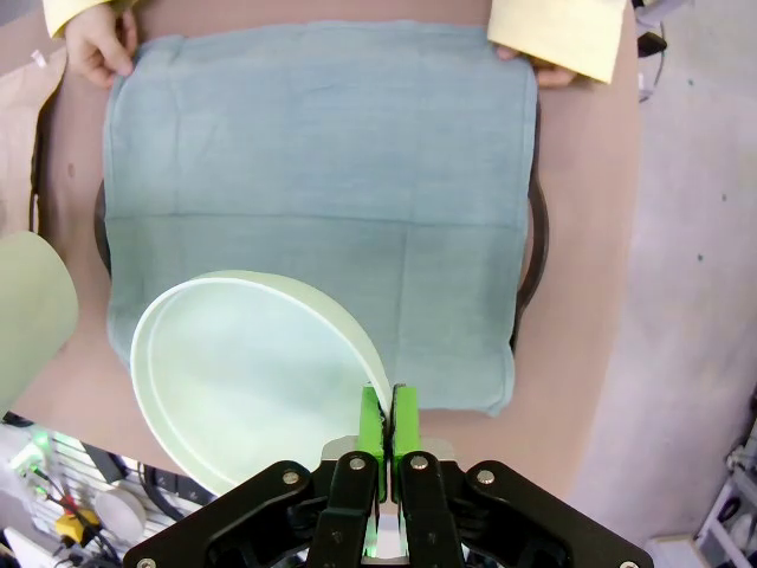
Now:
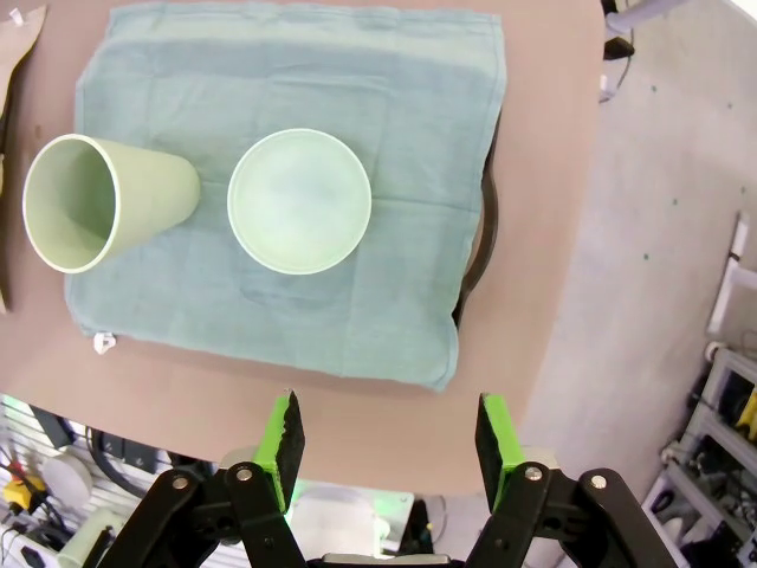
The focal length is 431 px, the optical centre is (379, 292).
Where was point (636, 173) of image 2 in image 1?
[683, 172]
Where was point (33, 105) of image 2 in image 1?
[63, 149]
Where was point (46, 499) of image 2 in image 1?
[99, 533]
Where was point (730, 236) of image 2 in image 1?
out of view
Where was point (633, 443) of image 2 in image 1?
[697, 451]
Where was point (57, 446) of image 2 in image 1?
[109, 481]
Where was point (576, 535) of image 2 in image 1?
on the gripper
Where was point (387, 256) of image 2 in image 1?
[433, 282]
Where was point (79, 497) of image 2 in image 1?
[133, 530]
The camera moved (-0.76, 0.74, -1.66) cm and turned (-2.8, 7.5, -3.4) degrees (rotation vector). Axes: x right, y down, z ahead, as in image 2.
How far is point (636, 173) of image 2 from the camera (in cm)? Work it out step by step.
In image 1: (683, 172)
Lens distortion: too large to triangulate
Depth by eye ≈ 123.6 cm
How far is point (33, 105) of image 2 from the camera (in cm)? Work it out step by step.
In image 1: (63, 149)
Lens distortion: too large to triangulate
Depth by eye ≈ 33.9 cm
